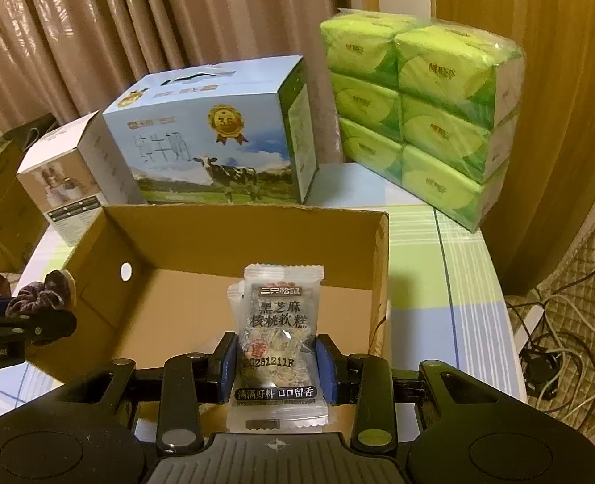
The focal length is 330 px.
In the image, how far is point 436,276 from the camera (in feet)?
1.291

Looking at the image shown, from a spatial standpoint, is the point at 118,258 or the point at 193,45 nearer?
the point at 118,258

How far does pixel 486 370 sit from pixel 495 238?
481 millimetres

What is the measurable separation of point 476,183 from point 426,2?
27.2cm

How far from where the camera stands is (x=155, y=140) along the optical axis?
0.425m

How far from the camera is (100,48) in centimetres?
105.8

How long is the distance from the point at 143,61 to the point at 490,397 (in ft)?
4.732

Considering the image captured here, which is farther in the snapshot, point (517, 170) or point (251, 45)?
point (251, 45)

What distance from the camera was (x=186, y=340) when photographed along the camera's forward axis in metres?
0.378

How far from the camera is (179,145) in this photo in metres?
0.424

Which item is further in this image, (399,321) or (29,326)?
(399,321)

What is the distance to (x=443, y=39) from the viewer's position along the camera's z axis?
0.945 feet

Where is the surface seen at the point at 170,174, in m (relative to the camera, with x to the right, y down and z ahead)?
(-0.189, -0.104, 0.469)

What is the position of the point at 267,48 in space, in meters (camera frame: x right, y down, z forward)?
(-0.106, -0.747, 1.129)

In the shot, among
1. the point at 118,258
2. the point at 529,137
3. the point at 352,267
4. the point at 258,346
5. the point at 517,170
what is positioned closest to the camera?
the point at 258,346

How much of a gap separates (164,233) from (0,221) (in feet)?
3.314

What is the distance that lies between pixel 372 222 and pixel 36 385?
1.645 feet

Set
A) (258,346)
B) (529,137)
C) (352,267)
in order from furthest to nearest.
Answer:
(529,137) > (352,267) > (258,346)

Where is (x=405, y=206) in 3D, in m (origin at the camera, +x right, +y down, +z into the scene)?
(0.161, -0.053, 0.477)

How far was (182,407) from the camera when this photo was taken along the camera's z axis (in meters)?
0.065

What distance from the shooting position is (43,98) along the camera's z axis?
1.148 metres

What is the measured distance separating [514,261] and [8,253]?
1.614 m

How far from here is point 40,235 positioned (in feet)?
3.509
